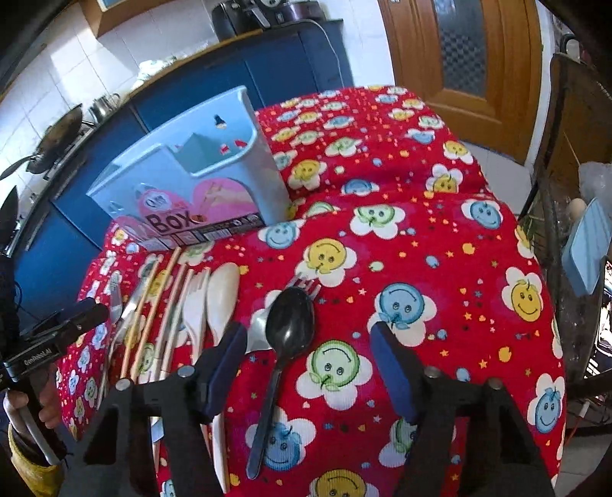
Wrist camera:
In the depth comparison of pixel (266, 390) and pixel (172, 144), the closer one is pixel (266, 390).
The depth of pixel (323, 336) is 13.0 centimeters.
Pixel (173, 383) has a depth from the camera of 6.4 centimeters.
Checking pixel (372, 270) against pixel (295, 194), the farther from the camera turns out to be pixel (295, 194).
Pixel (372, 270) lies at a distance from pixel (172, 144) of about 21.5 centimeters.
